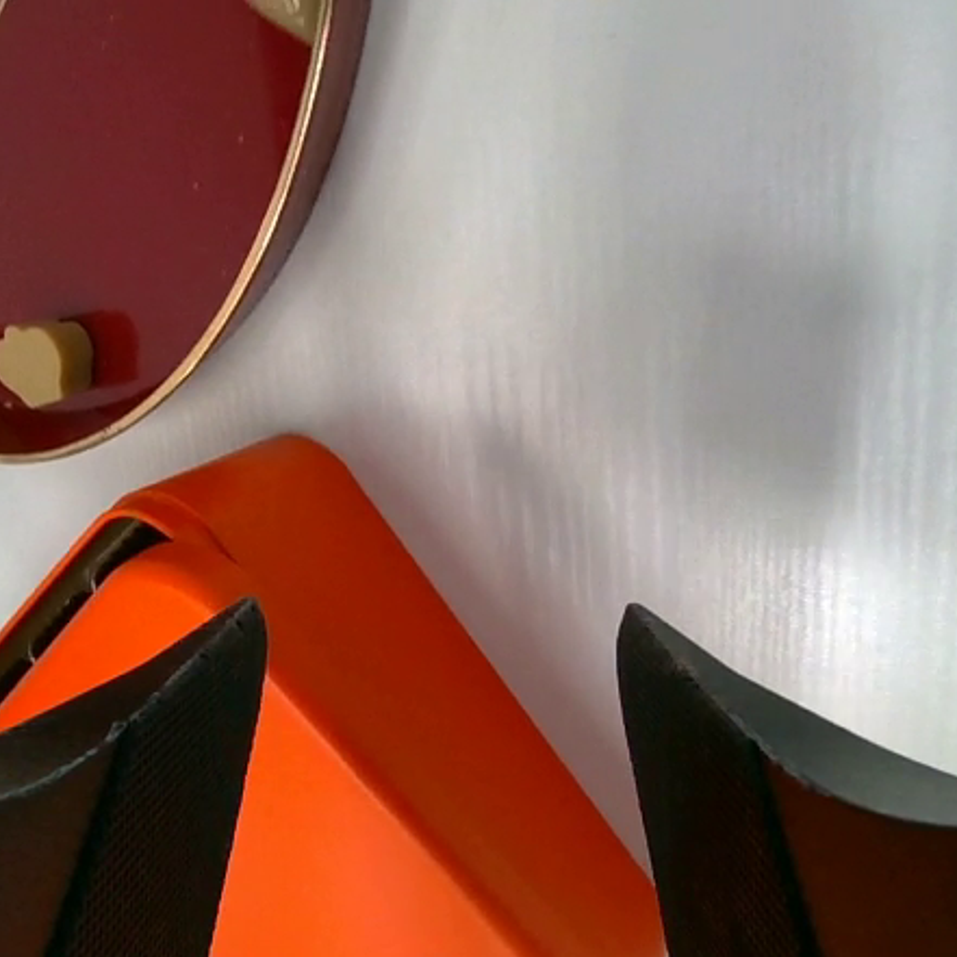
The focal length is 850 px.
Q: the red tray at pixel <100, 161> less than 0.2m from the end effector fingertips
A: Yes
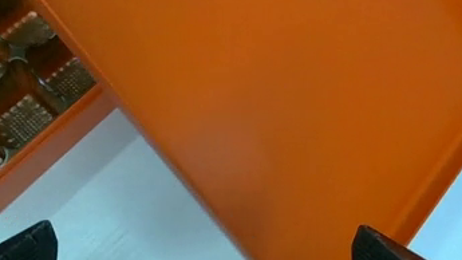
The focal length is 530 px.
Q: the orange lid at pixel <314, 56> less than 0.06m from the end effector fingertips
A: No
